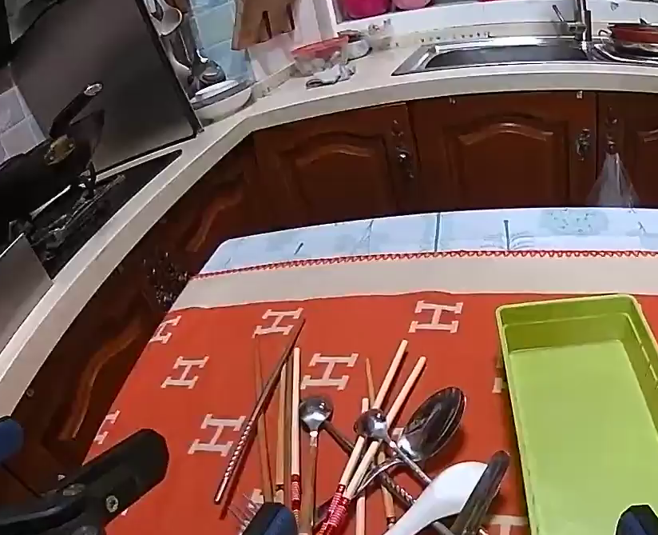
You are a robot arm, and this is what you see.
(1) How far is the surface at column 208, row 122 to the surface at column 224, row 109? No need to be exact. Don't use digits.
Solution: Five centimetres.
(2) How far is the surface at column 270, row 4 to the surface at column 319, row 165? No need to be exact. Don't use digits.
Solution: Forty-eight centimetres.
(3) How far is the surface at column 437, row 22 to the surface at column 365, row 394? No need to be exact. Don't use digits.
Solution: One hundred twenty-eight centimetres.
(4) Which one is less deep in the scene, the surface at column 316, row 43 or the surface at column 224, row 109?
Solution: The surface at column 224, row 109.
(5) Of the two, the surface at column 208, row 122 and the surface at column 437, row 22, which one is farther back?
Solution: The surface at column 437, row 22.
